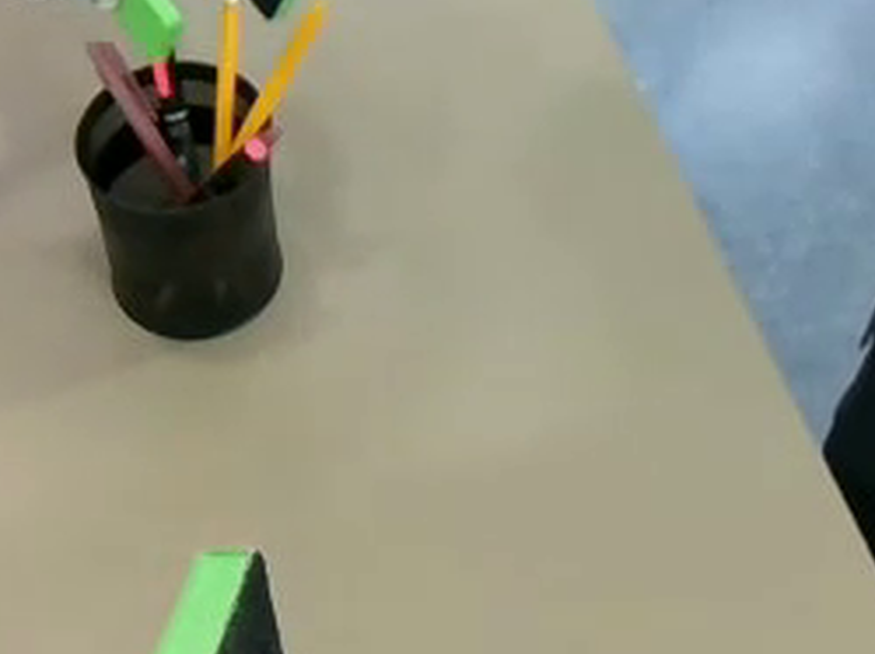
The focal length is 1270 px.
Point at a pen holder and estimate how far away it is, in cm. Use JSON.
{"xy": [194, 267], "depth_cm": 52.3}
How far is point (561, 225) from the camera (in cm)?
62.8
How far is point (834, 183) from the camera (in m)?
1.925
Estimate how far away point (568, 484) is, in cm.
54.3
